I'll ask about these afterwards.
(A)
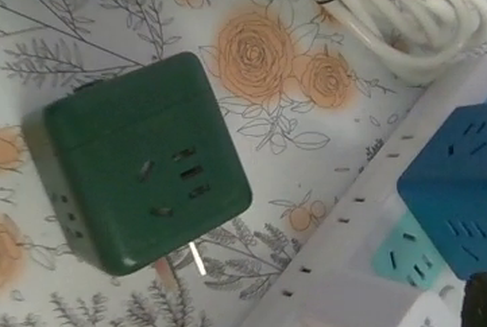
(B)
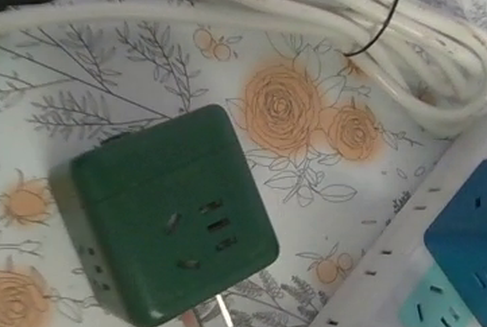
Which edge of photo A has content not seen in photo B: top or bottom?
Bottom.
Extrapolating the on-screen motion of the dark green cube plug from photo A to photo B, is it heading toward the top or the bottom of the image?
The bottom.
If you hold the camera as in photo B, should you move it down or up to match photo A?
Down.
